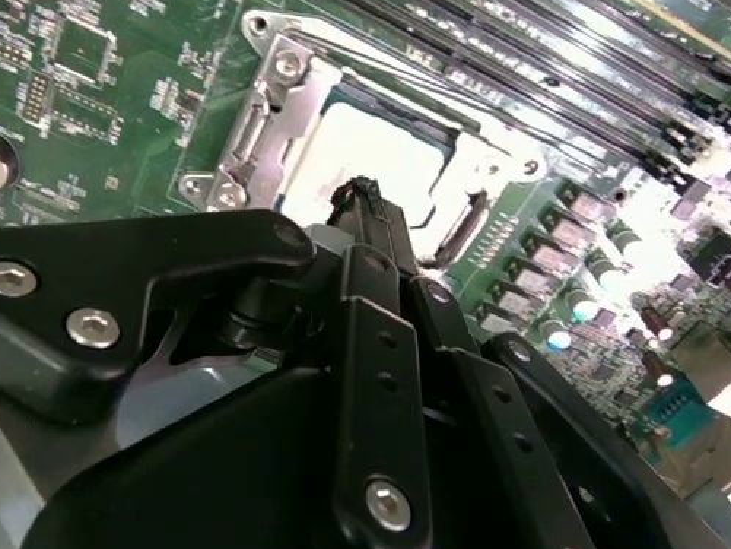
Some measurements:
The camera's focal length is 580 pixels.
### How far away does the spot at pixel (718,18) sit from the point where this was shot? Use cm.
16.5 centimeters.

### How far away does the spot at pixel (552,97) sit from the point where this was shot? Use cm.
17.6 centimeters.

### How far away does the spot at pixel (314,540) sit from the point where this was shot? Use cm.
6.3 centimeters.

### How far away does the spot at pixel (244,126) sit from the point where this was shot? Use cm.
17.5 centimeters.

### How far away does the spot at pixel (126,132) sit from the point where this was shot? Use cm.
18.0 centimeters.

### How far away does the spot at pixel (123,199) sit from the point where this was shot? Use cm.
19.2 centimeters.

